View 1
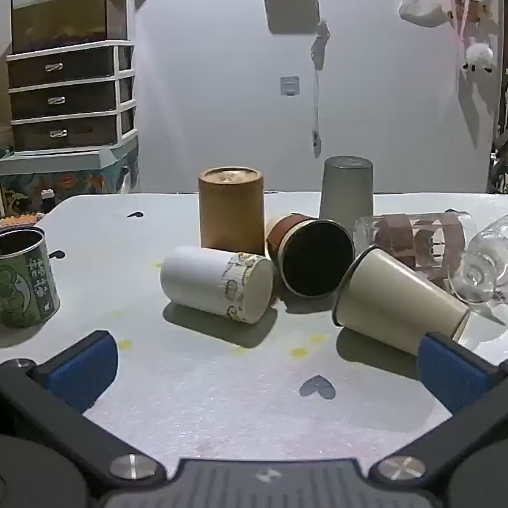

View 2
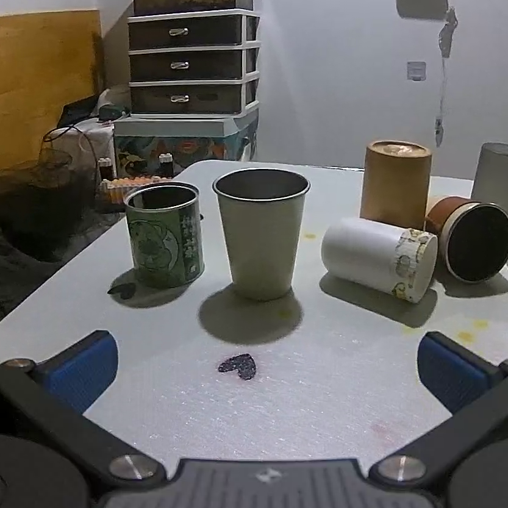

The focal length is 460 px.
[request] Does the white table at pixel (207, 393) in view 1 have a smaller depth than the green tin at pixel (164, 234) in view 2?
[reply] Yes
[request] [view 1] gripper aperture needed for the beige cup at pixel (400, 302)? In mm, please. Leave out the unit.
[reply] 63
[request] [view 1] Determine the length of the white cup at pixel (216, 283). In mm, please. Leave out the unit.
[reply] 106
